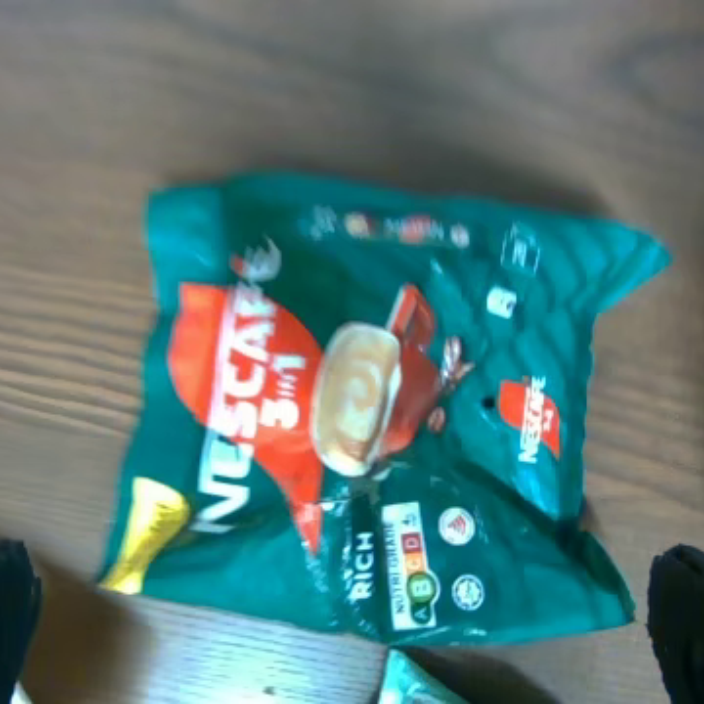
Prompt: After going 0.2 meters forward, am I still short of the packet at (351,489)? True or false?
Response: false

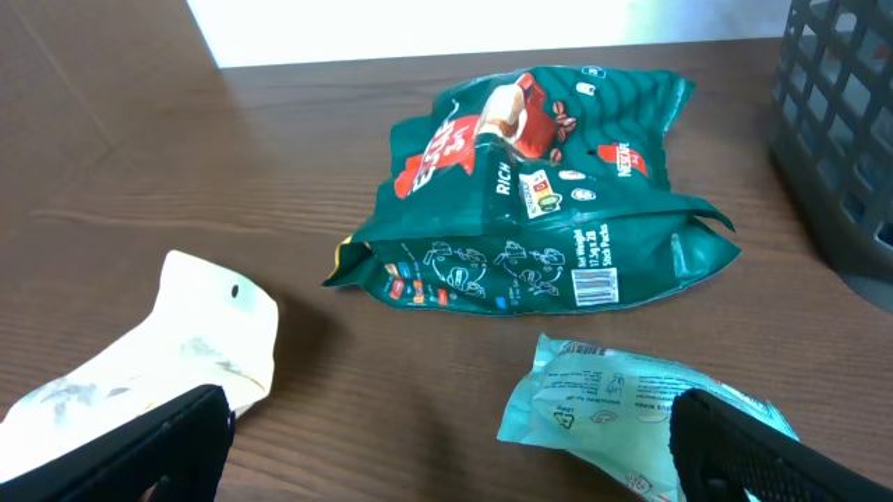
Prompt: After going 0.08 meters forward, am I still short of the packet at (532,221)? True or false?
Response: true

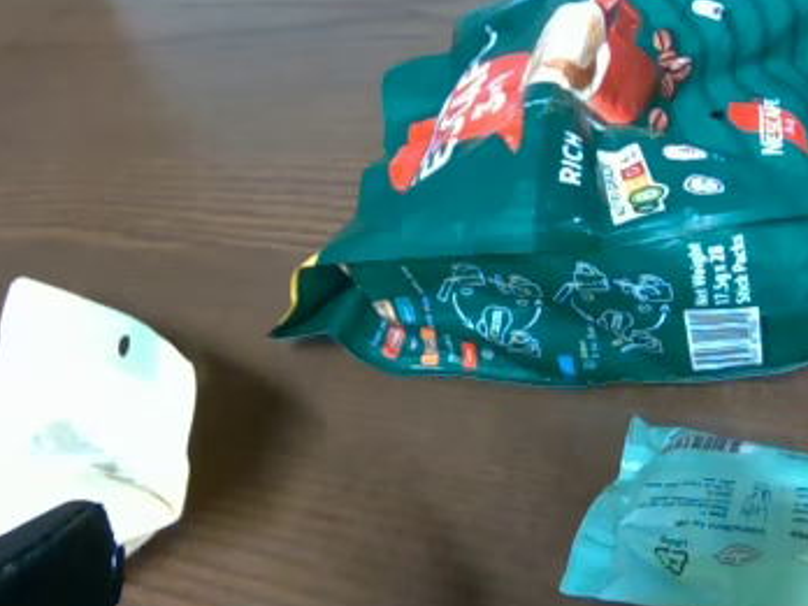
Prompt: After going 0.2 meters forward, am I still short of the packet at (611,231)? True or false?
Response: false

